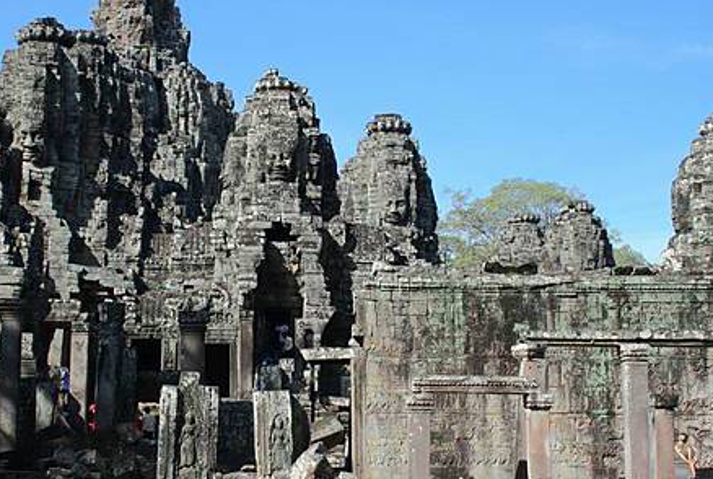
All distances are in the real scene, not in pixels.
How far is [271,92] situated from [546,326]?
18.3m

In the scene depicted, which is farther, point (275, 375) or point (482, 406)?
point (275, 375)

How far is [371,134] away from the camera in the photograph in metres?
42.6

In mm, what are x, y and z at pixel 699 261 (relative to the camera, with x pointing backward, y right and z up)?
(-22667, 6425, -412)

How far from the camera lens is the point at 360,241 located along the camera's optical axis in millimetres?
33389

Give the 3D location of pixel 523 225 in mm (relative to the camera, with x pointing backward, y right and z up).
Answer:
(-40209, 5570, 463)

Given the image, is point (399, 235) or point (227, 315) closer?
point (227, 315)

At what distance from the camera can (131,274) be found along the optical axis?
34.2 meters

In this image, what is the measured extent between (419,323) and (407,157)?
2467cm

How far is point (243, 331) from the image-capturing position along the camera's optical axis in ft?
91.9

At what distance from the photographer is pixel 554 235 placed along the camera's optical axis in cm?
3672

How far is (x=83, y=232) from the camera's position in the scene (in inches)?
1704

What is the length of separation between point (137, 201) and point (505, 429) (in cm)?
3321

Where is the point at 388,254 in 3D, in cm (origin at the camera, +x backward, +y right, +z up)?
(-3180, 84, -41)

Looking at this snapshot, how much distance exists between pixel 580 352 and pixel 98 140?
35976mm

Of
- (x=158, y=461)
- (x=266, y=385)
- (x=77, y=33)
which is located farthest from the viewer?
(x=77, y=33)

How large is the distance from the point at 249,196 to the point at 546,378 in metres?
16.5

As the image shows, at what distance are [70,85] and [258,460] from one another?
3426cm

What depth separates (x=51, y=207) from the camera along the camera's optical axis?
3414 cm

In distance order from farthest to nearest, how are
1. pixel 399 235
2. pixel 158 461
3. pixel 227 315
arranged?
pixel 399 235 → pixel 227 315 → pixel 158 461

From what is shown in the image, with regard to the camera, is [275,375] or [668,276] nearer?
[668,276]

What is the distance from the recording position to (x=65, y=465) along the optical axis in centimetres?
1658

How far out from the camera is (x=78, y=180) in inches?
1840
